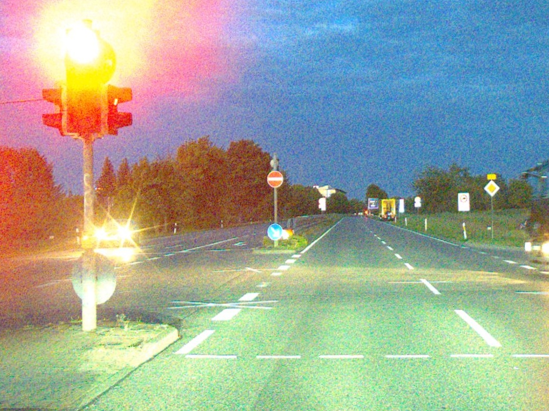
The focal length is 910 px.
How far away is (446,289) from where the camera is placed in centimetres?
1834

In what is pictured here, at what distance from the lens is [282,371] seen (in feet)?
29.3

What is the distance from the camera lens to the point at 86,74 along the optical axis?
10556mm

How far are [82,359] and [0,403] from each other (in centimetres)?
203

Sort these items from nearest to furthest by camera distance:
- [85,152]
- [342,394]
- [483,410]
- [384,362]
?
[483,410]
[342,394]
[384,362]
[85,152]

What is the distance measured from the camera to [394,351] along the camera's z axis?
1009cm

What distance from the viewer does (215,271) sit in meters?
25.1

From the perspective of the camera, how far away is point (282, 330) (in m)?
12.0

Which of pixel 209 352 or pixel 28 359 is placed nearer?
pixel 28 359

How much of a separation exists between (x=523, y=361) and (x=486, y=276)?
43.8 ft

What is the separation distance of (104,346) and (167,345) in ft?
2.71

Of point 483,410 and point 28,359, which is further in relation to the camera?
point 28,359

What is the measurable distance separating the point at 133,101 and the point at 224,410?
16.0 ft

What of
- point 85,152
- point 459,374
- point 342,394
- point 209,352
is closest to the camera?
point 342,394

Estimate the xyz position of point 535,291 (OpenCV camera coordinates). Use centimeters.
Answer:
(524, 166, 1801)

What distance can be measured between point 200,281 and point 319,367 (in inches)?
484

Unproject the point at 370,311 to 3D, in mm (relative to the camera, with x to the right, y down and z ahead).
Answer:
(1499, 1578, 14181)

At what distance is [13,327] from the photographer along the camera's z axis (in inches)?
510

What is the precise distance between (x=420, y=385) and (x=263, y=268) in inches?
697

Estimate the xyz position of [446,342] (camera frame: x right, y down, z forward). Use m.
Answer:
(2.06, 1.56, 10.77)

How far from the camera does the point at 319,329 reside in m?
12.0

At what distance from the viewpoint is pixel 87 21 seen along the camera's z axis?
10.9 metres

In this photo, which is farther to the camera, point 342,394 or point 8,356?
point 8,356
